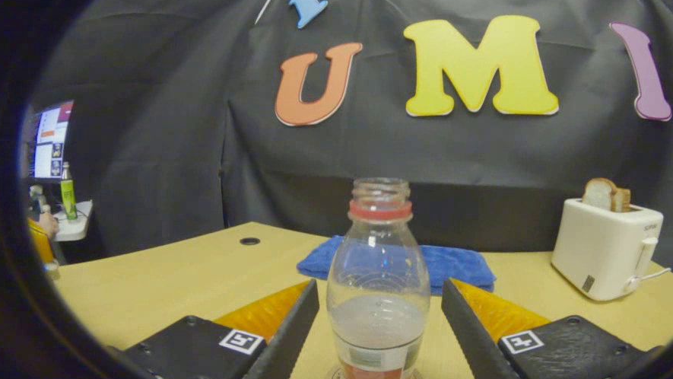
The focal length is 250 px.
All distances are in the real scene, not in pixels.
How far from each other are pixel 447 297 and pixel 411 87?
1.834 feet

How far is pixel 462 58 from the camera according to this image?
44.3 centimetres

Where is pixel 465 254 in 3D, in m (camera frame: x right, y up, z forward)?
(0.256, -0.157, 0.436)

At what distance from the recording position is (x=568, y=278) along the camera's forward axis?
0.857 feet

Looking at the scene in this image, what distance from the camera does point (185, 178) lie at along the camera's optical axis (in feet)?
2.830

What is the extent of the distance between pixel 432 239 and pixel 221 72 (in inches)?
44.81

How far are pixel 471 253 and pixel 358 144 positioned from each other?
411 mm

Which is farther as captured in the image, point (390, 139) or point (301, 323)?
point (390, 139)

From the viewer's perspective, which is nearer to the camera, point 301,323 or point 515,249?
point 301,323

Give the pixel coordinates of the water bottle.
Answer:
[378, 311]

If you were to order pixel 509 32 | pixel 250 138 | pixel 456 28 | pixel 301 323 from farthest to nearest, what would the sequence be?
pixel 250 138 → pixel 456 28 → pixel 509 32 → pixel 301 323

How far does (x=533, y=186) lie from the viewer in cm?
38.2

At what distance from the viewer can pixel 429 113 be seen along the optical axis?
0.511 meters

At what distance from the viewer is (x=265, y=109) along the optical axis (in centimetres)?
84.6

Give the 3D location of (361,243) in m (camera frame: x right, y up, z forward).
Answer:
(0.013, -0.033, 0.129)

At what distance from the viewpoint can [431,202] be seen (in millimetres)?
525

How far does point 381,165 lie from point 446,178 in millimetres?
164

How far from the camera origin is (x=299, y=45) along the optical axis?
0.794 metres
